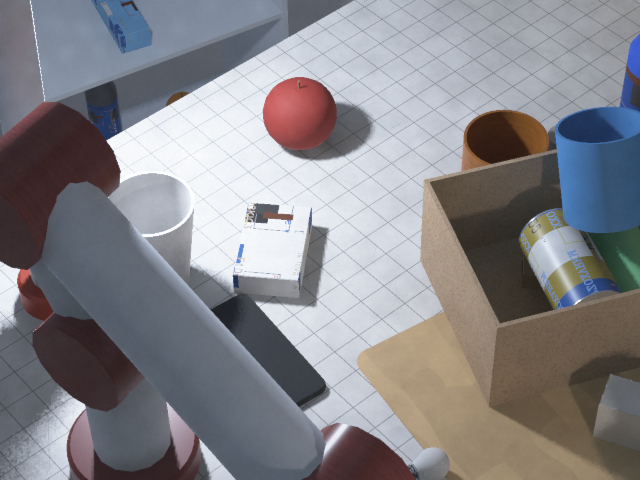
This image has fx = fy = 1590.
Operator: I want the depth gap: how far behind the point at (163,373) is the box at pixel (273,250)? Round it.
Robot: 0.4 m
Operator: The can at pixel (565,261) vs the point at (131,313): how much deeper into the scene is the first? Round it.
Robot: 0.3 m
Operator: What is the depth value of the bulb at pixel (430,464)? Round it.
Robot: 1.5 m
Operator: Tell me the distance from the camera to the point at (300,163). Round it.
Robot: 1.8 m
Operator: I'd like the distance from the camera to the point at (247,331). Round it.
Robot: 1.6 m
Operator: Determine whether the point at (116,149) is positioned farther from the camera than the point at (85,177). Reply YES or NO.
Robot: YES
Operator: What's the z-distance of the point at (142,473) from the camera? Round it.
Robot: 1.5 m
